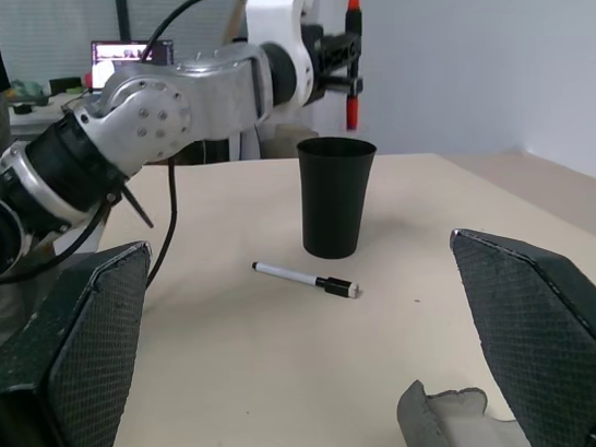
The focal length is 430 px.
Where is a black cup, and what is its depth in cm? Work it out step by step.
Location: (333, 227)
Edges: (302, 198), (364, 198)
Span in the image = 364 − 302 = 62 px
Real span ≈ 6.4 cm
Distance = focal length × real span / span in the image = 430 × 6.4 / 62 = 44.4 cm
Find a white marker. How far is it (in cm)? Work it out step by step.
Location: (345, 289)
Edges: (252, 265), (359, 292)
Span in the image = √((359 − 252)² + (292 − 265)²) = 110 px
Real span ≈ 11.1 cm
Distance = focal length × real span / span in the image = 430 × 11.1 / 110 = 43.4 cm
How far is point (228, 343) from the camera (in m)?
0.341
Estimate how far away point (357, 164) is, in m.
0.422
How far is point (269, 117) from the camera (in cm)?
32.6
